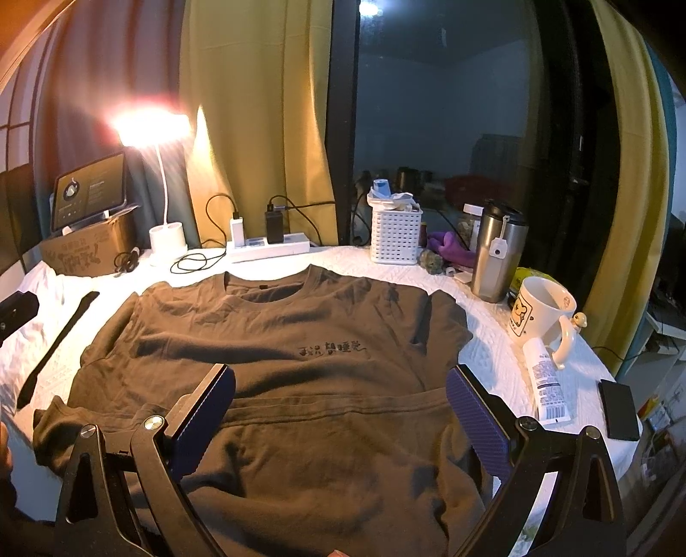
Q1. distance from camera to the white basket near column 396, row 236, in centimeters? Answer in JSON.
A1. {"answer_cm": 50.8}

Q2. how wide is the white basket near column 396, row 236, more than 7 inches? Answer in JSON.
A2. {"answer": false}

